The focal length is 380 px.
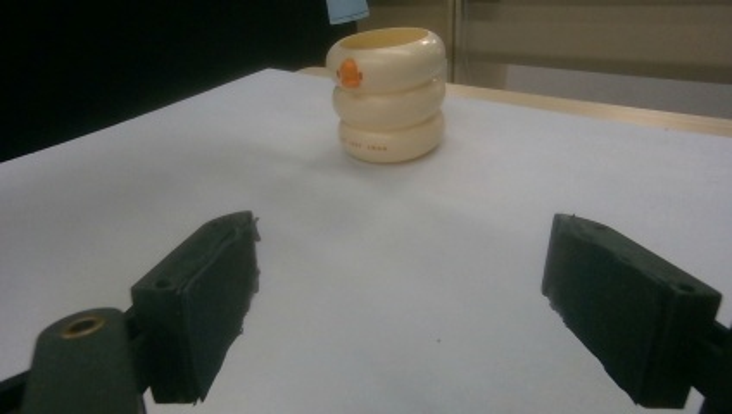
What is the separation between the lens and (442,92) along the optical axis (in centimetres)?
32.6

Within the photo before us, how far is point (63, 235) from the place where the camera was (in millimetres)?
311

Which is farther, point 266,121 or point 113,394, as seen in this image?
point 266,121

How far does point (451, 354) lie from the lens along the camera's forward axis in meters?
0.183

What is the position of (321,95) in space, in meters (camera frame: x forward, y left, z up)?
(0.523, 0.060, 0.155)

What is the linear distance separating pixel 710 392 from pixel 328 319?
0.169m

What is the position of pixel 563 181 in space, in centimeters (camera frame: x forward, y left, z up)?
(28.9, -15.3, 1.9)

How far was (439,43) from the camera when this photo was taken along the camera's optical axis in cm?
30.5

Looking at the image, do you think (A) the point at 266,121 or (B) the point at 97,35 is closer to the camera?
(A) the point at 266,121

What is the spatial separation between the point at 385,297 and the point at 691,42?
1607 mm

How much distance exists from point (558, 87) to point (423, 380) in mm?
1722

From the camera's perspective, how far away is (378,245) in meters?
0.254

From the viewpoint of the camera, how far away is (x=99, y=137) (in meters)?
0.493

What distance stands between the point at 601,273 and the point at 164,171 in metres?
0.405

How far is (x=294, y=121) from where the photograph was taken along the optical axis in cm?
45.5

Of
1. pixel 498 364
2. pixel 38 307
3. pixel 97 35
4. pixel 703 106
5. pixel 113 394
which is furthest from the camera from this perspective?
pixel 703 106

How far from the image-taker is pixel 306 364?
0.615ft

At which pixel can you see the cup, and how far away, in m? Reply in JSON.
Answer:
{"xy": [389, 95], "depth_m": 0.304}
